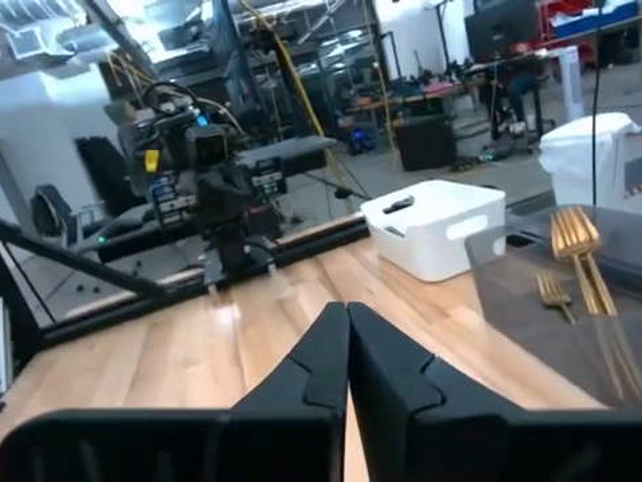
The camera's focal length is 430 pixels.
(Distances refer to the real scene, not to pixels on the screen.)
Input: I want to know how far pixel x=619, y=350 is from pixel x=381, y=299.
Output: ~297 mm.
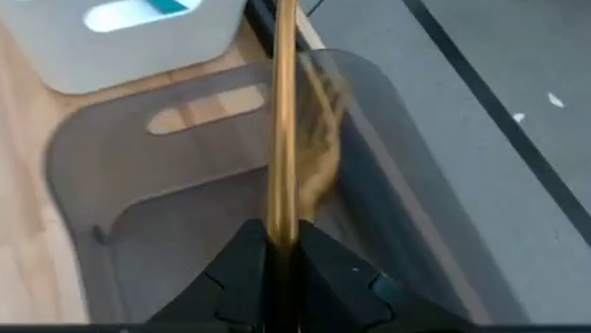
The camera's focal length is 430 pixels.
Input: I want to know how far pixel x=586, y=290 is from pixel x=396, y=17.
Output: ~1003 mm.
